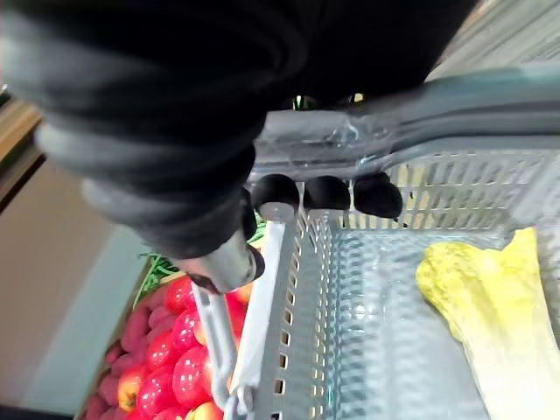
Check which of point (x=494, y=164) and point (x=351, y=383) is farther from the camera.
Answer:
Measured from the camera, the farther of point (x=494, y=164) and point (x=351, y=383) is point (x=351, y=383).
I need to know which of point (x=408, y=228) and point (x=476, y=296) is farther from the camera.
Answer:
Of point (x=408, y=228) and point (x=476, y=296), the more distant from the viewpoint is point (x=408, y=228).
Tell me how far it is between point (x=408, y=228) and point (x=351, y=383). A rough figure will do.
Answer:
The actual distance between point (x=408, y=228) and point (x=351, y=383) is close to 18 centimeters.
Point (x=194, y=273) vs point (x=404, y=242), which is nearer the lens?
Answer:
Of point (x=194, y=273) and point (x=404, y=242), the one in front from the camera's view is point (x=194, y=273).
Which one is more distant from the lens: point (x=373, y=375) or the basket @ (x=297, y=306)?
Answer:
Ranking point (x=373, y=375) and the basket @ (x=297, y=306) by depth, the farther comes out as point (x=373, y=375).
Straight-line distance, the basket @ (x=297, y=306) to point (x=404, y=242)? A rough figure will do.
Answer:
The distance separating the basket @ (x=297, y=306) and point (x=404, y=242) is roughly 18 centimeters.
